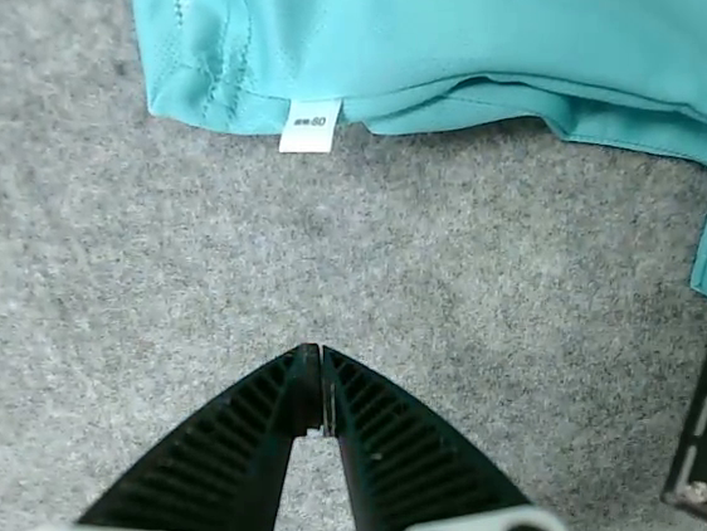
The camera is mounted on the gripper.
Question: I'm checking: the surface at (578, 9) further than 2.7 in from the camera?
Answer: Yes

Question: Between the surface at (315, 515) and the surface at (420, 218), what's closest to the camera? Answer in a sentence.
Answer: Out of the surface at (315, 515) and the surface at (420, 218), closest to the camera is the surface at (420, 218).

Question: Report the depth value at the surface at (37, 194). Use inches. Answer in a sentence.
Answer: Seen from the camera, the surface at (37, 194) lies at a depth of 7.1 in.

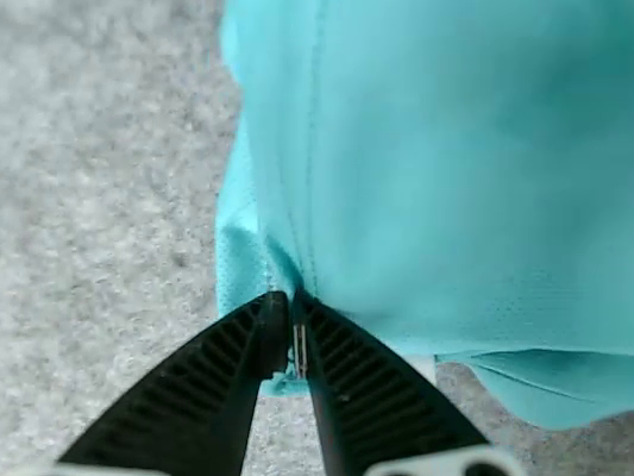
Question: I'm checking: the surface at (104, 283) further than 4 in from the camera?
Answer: Yes

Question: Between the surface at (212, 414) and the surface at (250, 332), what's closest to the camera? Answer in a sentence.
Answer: Out of the surface at (212, 414) and the surface at (250, 332), closest to the camera is the surface at (212, 414).

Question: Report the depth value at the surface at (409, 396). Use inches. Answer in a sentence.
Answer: Seen from the camera, the surface at (409, 396) lies at a depth of 3.8 in.

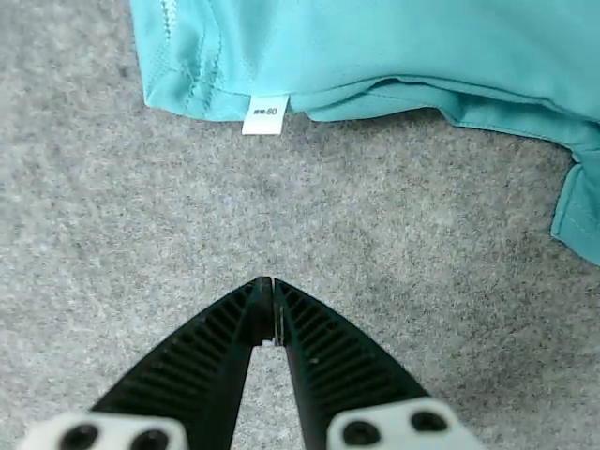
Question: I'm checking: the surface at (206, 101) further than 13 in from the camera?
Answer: No

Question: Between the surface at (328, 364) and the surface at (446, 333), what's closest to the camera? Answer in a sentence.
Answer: Out of the surface at (328, 364) and the surface at (446, 333), closest to the camera is the surface at (328, 364).

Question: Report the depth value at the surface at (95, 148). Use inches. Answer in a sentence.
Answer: Seen from the camera, the surface at (95, 148) lies at a depth of 7.0 in.

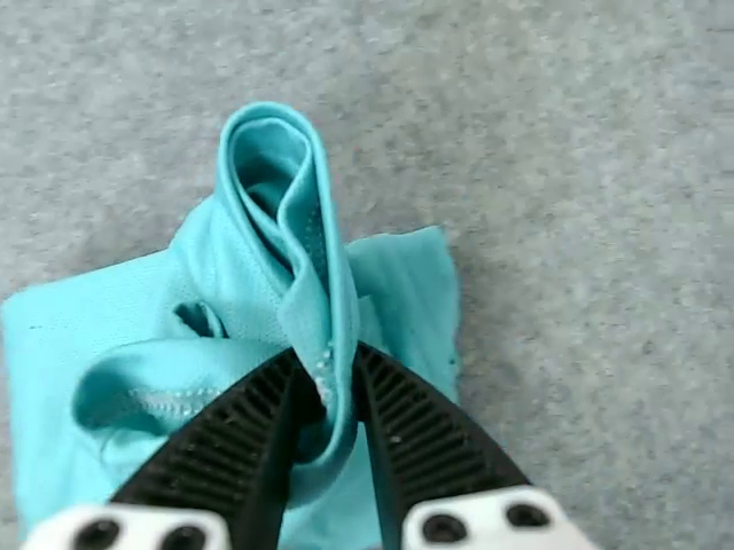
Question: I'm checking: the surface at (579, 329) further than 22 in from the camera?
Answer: No

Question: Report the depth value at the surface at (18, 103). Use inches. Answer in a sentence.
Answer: Seen from the camera, the surface at (18, 103) lies at a depth of 8.8 in.

